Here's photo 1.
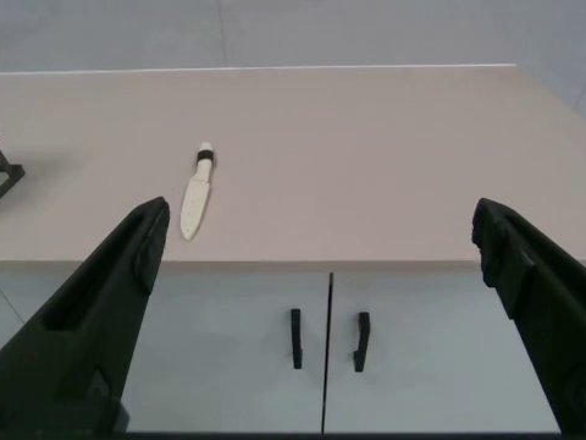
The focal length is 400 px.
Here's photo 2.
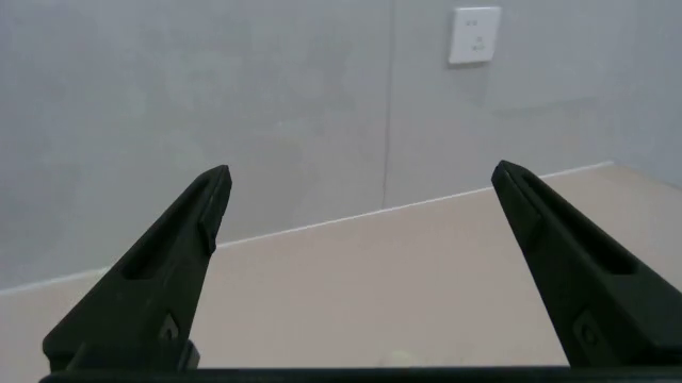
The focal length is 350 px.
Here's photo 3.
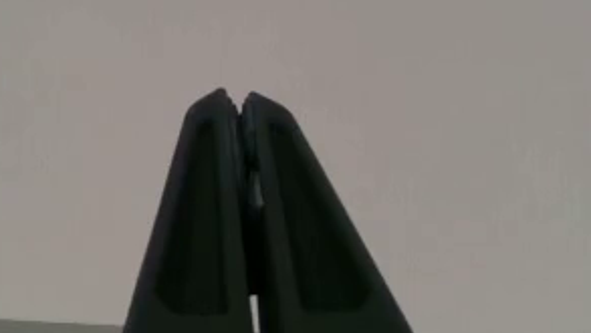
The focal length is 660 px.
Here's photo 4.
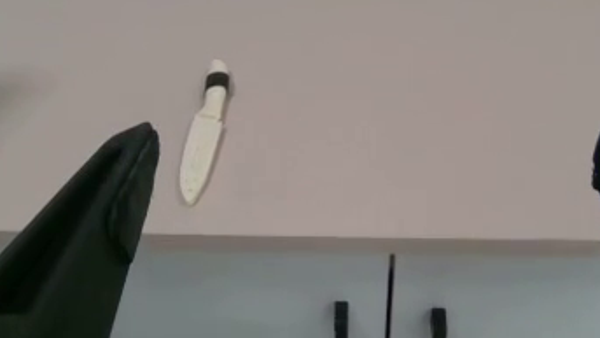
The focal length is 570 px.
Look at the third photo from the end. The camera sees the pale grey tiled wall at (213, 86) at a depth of 48.2 cm.
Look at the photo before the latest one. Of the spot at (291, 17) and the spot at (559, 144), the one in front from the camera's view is the spot at (559, 144).
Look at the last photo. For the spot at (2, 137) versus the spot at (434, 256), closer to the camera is the spot at (434, 256).
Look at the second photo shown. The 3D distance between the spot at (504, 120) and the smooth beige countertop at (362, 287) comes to 45.0 cm.
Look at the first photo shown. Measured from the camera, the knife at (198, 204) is 44.1 cm away.
